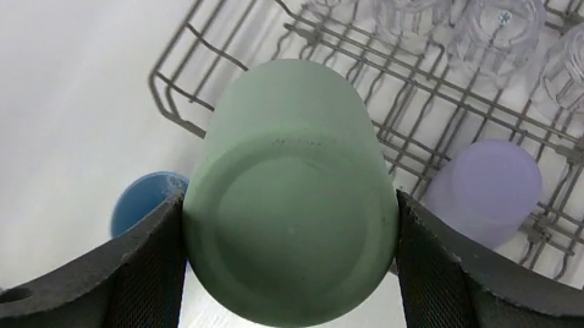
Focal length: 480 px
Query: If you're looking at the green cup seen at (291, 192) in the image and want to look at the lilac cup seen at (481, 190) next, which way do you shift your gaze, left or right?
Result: right
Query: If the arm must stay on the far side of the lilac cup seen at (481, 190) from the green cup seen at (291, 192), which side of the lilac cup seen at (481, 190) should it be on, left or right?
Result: right
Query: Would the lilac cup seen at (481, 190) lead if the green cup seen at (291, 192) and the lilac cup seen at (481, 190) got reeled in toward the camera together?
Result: no
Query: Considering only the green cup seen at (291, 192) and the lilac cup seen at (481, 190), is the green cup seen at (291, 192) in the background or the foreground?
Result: the foreground
